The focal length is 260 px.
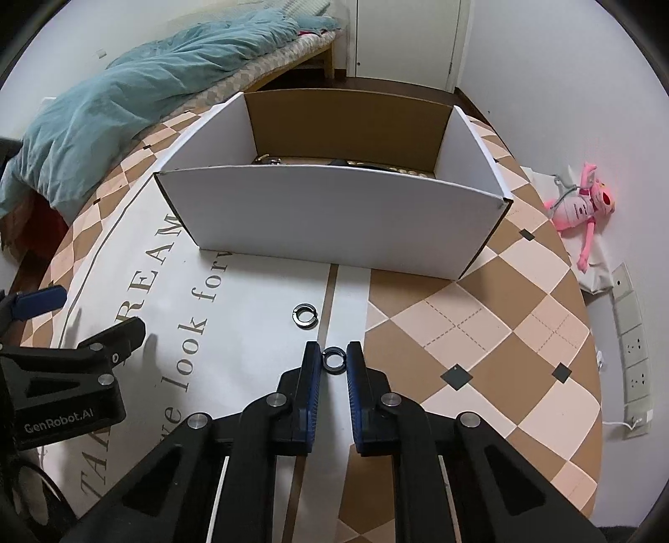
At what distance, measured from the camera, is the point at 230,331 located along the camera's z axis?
0.448 ft

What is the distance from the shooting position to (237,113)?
164mm

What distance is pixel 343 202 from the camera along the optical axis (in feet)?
0.370

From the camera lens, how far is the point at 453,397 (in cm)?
11.6

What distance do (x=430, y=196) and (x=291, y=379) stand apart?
0.308 feet

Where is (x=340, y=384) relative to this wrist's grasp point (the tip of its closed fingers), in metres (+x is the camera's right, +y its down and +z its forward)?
(0.003, 0.014, -0.007)

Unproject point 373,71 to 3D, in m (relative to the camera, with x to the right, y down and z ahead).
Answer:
(0.345, -1.790, 1.598)

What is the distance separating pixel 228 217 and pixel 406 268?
0.108 m

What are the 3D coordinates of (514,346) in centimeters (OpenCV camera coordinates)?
(11.2, 3.9, 12.8)

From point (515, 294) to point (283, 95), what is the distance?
0.758 ft

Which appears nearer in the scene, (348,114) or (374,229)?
(374,229)

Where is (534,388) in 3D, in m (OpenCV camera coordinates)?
(0.123, 0.064, 0.112)

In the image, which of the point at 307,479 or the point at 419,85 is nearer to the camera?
the point at 307,479

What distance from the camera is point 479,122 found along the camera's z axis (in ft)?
0.984

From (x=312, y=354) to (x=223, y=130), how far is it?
0.168 m

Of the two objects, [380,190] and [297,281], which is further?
[297,281]

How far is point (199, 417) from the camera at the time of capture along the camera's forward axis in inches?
2.56

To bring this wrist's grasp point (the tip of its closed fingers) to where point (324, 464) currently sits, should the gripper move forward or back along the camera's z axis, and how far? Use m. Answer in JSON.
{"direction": "back", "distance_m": 0.028}

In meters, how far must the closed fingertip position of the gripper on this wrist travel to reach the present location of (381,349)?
0.025

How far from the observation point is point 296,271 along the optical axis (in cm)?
15.6

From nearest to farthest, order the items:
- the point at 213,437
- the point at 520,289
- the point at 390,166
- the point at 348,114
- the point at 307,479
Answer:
the point at 213,437, the point at 307,479, the point at 520,289, the point at 348,114, the point at 390,166

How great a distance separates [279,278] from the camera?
15.4 cm

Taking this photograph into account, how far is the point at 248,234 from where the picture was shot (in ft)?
0.472

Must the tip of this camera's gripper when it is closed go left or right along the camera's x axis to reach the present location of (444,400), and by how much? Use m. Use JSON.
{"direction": "right", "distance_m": 0.057}

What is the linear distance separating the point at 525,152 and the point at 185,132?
49.98 inches

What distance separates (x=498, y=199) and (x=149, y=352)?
0.207 meters

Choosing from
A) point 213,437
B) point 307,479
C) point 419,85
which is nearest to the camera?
point 213,437
